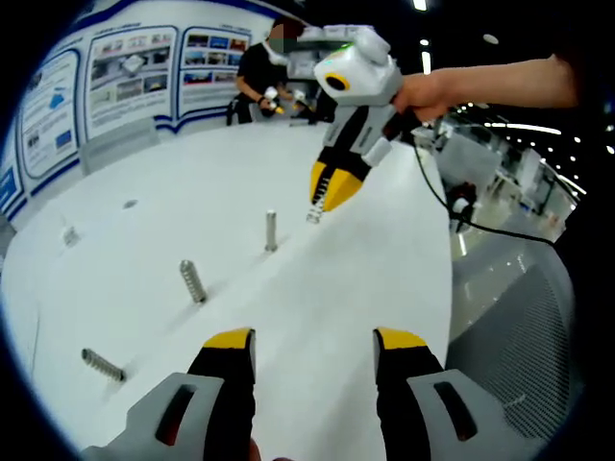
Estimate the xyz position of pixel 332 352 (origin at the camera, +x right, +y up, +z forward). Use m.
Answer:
(0.020, -0.113, 0.171)

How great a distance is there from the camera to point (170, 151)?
615mm

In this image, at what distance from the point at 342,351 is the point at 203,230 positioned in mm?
257

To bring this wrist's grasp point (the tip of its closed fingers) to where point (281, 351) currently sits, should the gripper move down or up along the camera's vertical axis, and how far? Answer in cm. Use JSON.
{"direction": "down", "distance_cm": 5.0}

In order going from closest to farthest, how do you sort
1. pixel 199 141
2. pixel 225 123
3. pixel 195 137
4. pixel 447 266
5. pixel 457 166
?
pixel 447 266
pixel 199 141
pixel 195 137
pixel 457 166
pixel 225 123

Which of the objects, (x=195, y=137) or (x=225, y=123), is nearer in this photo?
(x=195, y=137)

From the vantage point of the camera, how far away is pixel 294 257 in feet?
0.877

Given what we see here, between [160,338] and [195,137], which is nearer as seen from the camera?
[160,338]

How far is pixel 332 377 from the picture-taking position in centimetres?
15.1

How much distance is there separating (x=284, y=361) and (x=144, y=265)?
223mm

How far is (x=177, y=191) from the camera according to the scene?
36.9 centimetres

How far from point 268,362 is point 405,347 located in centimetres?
12.9

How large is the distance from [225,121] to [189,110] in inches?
21.95

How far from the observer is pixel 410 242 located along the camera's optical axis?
1.081 feet

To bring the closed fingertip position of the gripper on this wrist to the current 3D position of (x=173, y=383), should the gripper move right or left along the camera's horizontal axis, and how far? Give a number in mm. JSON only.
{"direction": "left", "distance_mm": 52}

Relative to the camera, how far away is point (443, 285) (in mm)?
254

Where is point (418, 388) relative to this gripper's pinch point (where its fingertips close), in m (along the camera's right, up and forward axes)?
(0.034, 0.005, -0.067)

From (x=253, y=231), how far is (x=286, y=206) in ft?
0.303

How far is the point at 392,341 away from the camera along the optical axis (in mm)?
87

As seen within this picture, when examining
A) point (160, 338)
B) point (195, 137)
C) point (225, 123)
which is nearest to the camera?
point (160, 338)

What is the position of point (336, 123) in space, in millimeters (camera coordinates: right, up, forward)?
(31, 133, 215)

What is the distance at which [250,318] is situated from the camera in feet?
0.621

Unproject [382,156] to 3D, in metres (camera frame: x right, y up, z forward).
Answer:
(0.071, 0.079, 0.183)

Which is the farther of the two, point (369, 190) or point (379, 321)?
point (369, 190)

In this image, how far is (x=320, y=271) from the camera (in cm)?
25.4

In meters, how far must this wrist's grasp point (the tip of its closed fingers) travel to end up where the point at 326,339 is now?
0.081

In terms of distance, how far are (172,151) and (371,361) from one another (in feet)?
2.867
